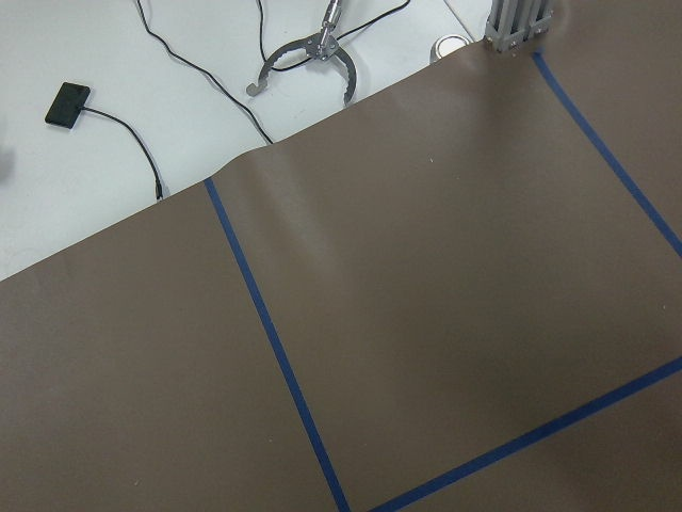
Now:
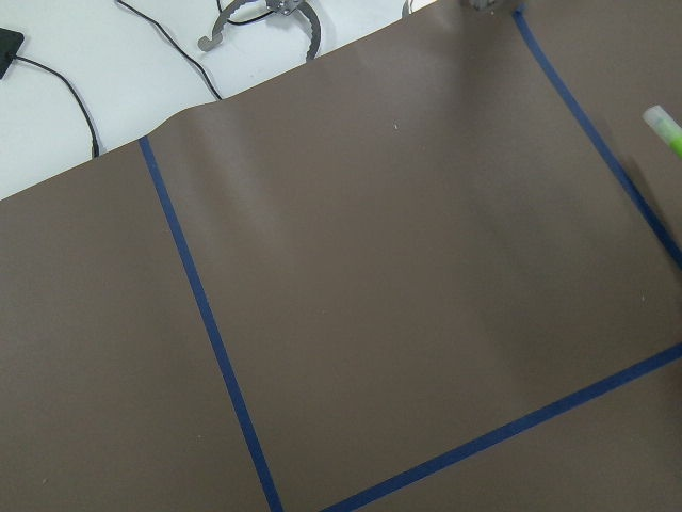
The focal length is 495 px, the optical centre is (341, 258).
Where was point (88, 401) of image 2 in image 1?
[172, 413]
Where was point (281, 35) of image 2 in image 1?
[320, 79]
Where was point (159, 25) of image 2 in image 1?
[210, 74]
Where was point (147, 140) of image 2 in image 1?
[211, 181]
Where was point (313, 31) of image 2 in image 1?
[349, 74]
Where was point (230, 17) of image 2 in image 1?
[274, 65]
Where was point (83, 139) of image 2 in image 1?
[148, 180]
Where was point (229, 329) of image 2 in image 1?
[292, 345]
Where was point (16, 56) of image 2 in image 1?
[84, 107]
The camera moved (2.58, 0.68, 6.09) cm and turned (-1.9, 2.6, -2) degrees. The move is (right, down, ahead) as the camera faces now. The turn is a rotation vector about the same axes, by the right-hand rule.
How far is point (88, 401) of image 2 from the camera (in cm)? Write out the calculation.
Match in image 1: (172, 413)
Lens distortion: small
Without the rotation = (172, 413) rotated by (1.9, -2.6, 2) degrees = (143, 391)
Disparity in x = 143 - 88 = 55 px
Pixels from centre = 143 - 341 = -198 px
Depth = (focal length * move right - pixels from centre * move ahead) / disparity = (495 * 2.58 - (-198) * 6.09) / 55 = (1277.1 - (-1205.82)) / 55 = 2482.92 / 55 = 45.1 cm
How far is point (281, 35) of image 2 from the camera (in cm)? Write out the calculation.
Match in image 1: (320, 79)
Lens distortion: small
Without the rotation = (320, 79) rotated by (1.9, -2.6, 2) degrees = (304, 59)
Disparity in y = 59 - 35 = 24 px
Pixels from centre = 59 - 258 = -199 px
Depth = (focal length * move down - pixels from centre * move ahead) / disparity = (495 * 0.68 - (-199) * 6.09) / 24 = (336.6 - (-1211.91)) / 24 = 1548.51 / 24 = 64.5 cm
